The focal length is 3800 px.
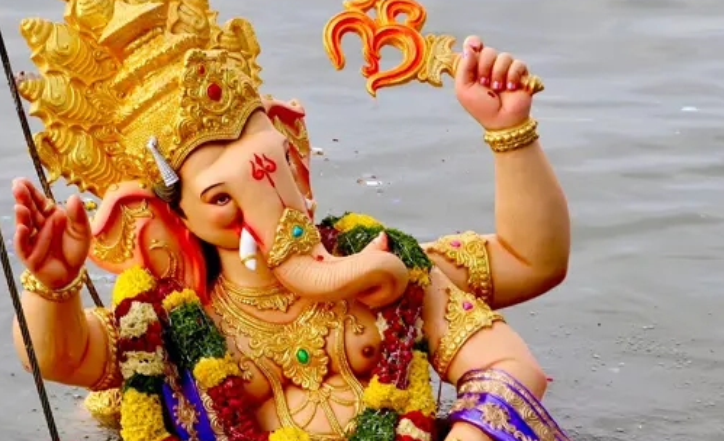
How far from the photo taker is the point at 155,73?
8.49 metres

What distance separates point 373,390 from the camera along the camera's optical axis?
28.3 feet

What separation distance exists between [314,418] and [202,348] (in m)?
0.34

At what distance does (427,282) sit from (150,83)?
813 mm

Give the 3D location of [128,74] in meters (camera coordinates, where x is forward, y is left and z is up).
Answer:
(8.48, 0.52, 0.33)

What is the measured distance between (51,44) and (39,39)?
43 millimetres

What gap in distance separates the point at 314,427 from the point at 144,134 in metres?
0.82

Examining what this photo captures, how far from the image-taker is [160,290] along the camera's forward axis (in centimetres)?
880

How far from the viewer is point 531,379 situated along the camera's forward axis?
28.7 ft

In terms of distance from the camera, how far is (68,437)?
10.1 metres

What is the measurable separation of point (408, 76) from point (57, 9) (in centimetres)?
831

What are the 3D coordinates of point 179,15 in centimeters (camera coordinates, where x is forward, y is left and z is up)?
(859, 41, 46)

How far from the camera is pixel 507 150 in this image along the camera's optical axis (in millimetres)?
8618

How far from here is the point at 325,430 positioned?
875cm

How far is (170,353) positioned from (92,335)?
0.27m

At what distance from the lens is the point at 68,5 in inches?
340

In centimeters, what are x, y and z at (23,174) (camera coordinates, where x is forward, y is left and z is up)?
(1375, 122, 17)

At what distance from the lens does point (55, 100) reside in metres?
8.38
